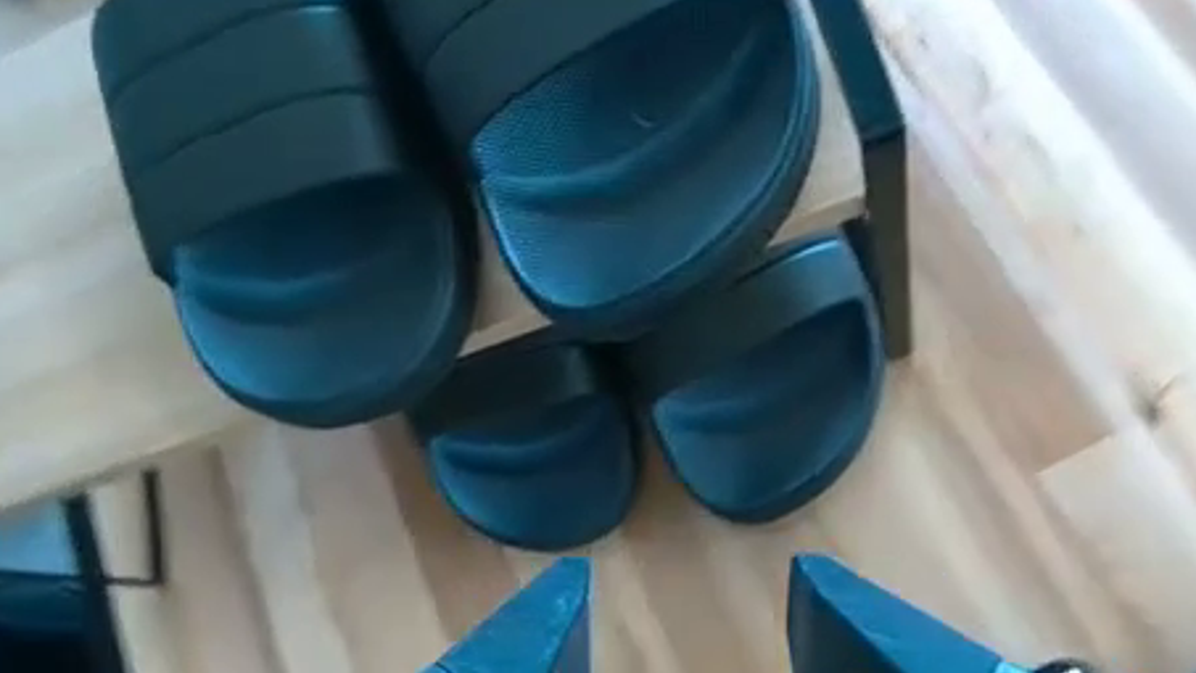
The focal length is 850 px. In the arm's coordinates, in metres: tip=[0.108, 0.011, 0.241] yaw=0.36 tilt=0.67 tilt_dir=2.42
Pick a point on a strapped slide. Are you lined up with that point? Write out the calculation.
Strapped slide: pixel (307, 238)
Spot straight below the gripper: (868, 617)
Offset right in the image ≈ -0.145 m
Offset up in the image ≈ 0.111 m
Image right, in the arm's axes = (cos(yaw), sin(yaw)) = (cos(0.36), sin(0.36)) = (0.936, 0.352)
Image up, in the arm's axes = (-sin(yaw), cos(yaw)) = (-0.352, 0.936)
Move = offset right * image right + offset up * image up = -0.145 * (0.936, 0.352) + 0.111 * (-0.352, 0.936) = (-0.175, 0.053) m
Goal = tip + move = (0.108, 0.011) + (-0.175, 0.053) = (-0.067, 0.064) m
Distance to move = sqrt((-0.175)^2 + 0.053^2) = 0.183 m
Lined up (within 0.02 m)? 0.183 >= 0.02, so no
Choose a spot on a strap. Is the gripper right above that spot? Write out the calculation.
Strap: pixel (806, 281)
Spot straight below the gripper: (868, 617)
Offset right in the image ≈ -0.011 m
Offset up in the image ≈ 0.126 m
Image right, in the arm's axes = (cos(yaw), sin(yaw)) = (cos(0.36), sin(0.36)) = (0.936, 0.352)
Image up, in the arm's axes = (-sin(yaw), cos(yaw)) = (-0.352, 0.936)
Move = offset right * image right + offset up * image up = -0.011 * (0.936, 0.352) + 0.126 * (-0.352, 0.936) = (-0.055, 0.114) m
Goal = tip + move = (0.108, 0.011) + (-0.055, 0.114) = (0.053, 0.125) m
Distance to move = sqrt((-0.055)^2 + 0.114^2) = 0.127 m
Lined up (within 0.02 m)? 0.127 >= 0.02, so no
